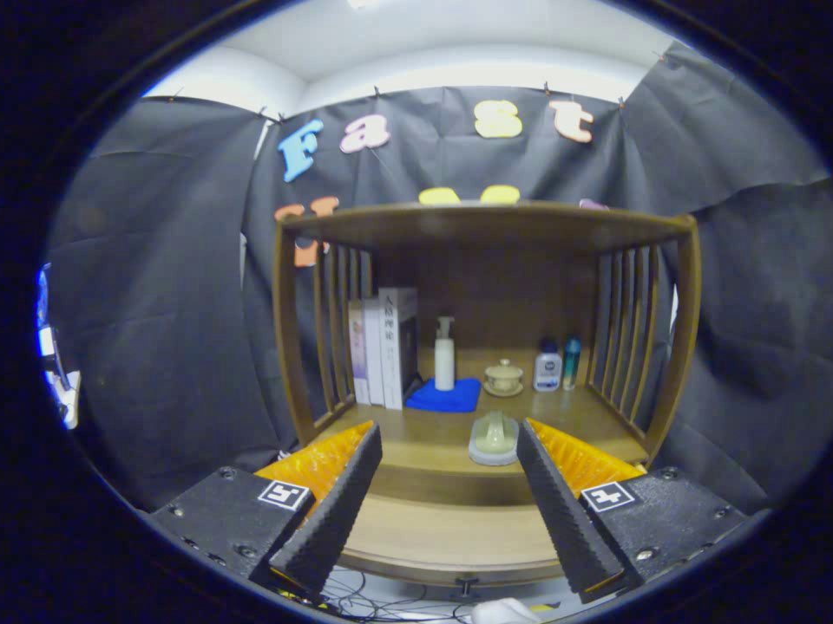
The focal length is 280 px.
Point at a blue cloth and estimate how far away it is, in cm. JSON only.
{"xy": [431, 399], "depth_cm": 53.8}
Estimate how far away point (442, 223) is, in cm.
34.0
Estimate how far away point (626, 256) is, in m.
0.445
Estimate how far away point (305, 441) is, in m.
0.344
